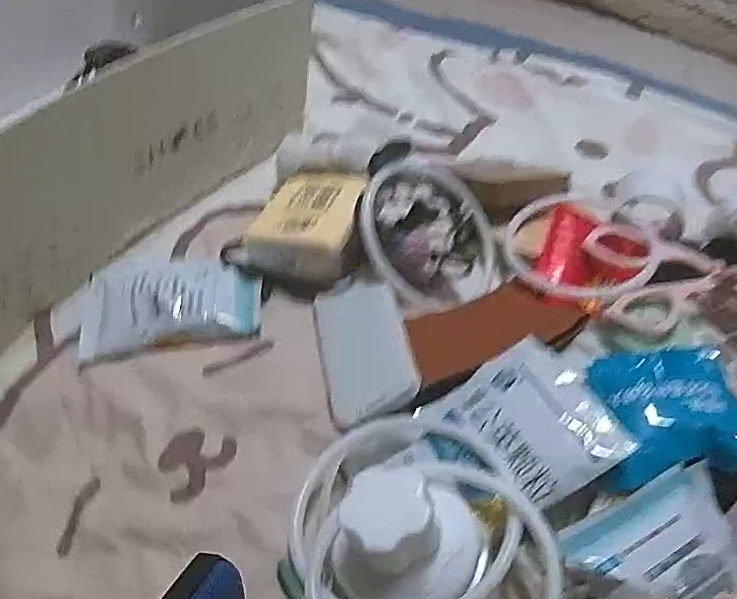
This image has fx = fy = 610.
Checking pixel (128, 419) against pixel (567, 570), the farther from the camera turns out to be pixel (128, 419).
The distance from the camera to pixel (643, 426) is 0.192m.
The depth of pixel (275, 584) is 0.193m.
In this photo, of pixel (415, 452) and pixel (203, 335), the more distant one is pixel (203, 335).
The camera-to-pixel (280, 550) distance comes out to 0.201m.
